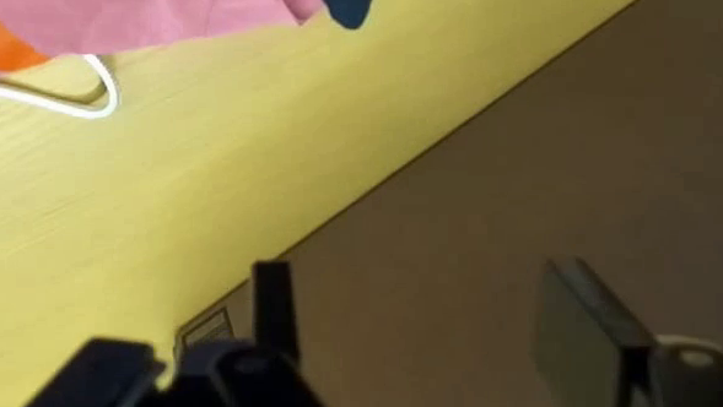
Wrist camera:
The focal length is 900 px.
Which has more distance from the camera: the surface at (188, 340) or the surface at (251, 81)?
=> Probably the surface at (188, 340).
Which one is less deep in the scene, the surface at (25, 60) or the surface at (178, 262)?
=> That's the surface at (25, 60).
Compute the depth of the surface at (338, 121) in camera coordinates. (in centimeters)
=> Its depth is about 51.8 centimetres.
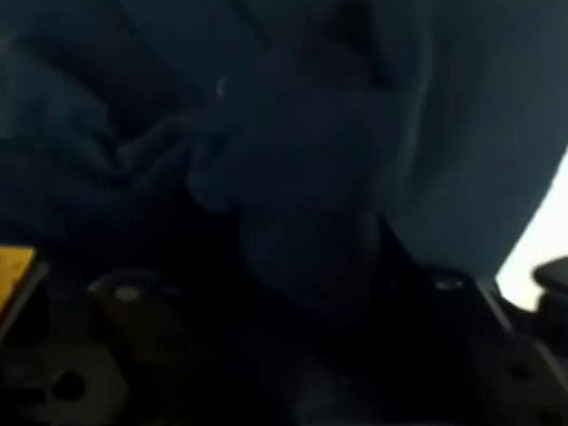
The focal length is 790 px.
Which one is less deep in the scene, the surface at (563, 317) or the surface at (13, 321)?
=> That's the surface at (13, 321).
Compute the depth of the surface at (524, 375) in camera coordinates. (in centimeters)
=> Its depth is about 10.2 centimetres.
